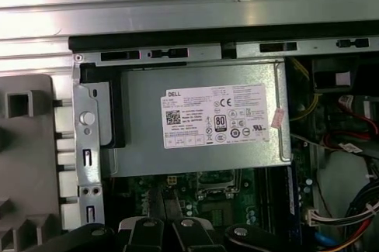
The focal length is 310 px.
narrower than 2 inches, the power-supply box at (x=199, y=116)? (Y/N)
N
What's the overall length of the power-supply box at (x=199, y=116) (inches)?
4.5
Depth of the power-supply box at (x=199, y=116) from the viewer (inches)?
8.8
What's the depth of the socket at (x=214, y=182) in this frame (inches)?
14.2
